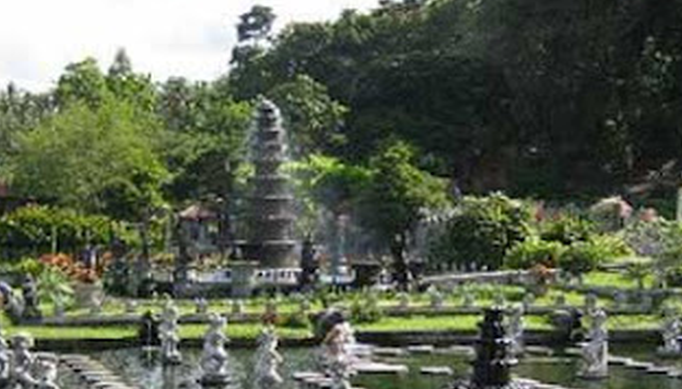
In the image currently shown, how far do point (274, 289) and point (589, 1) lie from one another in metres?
33.6

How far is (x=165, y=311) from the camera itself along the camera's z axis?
30.5m

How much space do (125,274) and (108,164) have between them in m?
25.5

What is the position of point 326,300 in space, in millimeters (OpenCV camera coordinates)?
(-373, 2782, 38074)

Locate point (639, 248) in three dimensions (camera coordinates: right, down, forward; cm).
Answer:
(993, 180, 4878)

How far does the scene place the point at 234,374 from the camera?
92.2 ft

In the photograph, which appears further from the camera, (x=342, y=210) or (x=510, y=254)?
(x=342, y=210)

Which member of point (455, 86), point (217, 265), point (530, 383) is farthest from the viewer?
point (455, 86)

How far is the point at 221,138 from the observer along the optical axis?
72700mm

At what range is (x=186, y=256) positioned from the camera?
50767 millimetres

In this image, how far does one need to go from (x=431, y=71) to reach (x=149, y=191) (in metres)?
21.7

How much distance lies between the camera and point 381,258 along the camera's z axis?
52.6 metres

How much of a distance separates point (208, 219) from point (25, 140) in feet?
48.8

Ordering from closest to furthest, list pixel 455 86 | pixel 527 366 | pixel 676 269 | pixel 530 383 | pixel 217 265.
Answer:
pixel 530 383
pixel 527 366
pixel 676 269
pixel 217 265
pixel 455 86

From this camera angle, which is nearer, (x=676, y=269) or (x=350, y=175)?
(x=676, y=269)

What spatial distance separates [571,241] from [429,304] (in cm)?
1236

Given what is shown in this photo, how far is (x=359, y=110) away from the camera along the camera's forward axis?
80.2 meters

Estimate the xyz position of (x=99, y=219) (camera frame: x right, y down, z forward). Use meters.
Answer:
(-9.78, 1.01, 58.57)

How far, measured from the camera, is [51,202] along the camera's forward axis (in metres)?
75.7

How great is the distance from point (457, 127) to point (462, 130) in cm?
26

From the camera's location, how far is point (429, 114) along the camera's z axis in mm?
78028

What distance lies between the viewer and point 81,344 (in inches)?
1271

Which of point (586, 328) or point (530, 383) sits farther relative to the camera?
point (586, 328)
